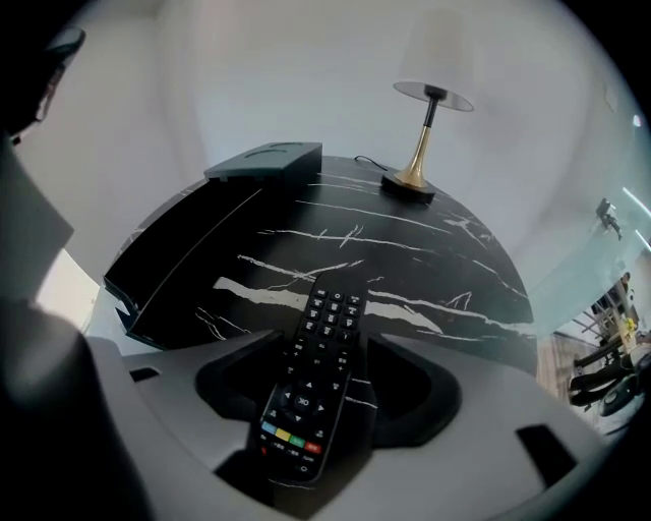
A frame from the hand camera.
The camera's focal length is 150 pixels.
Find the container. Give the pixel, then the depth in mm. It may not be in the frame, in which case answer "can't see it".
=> 267,162, 204 mm
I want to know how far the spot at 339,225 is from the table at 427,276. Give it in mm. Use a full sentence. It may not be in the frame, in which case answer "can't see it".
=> The 3D distance between the spot at 339,225 and the table at 427,276 comes to 129 mm.
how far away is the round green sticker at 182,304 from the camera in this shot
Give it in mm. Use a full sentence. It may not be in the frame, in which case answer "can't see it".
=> can't see it
